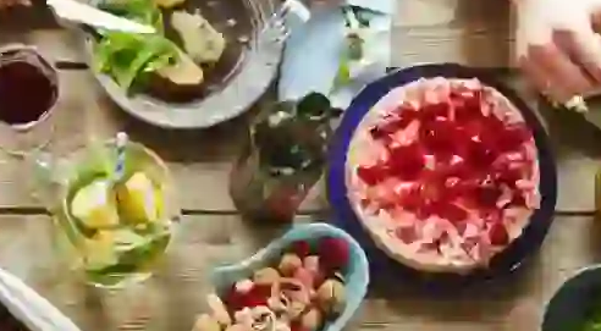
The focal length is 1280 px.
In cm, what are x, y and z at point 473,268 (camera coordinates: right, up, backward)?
(16, -10, -125)

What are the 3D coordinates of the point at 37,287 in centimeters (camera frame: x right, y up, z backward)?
(-25, -12, -121)

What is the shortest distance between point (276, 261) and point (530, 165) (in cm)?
27

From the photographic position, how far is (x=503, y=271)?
1279 millimetres

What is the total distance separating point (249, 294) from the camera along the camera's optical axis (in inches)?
47.6

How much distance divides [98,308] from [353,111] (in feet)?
1.05

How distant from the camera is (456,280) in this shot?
1276 mm

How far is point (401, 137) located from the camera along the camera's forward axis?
128 cm

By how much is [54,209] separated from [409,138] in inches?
13.9

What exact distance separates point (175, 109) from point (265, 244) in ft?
0.53

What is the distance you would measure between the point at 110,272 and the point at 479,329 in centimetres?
37

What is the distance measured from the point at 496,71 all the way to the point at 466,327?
27 cm

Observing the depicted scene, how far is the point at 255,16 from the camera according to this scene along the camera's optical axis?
1.32 m

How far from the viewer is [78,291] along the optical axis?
122 cm

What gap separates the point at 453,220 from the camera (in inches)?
49.7

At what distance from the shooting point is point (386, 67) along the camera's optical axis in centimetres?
133

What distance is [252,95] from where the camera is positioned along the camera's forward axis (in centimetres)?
128

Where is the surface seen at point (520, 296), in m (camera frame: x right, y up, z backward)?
(0.22, -0.13, -1.30)
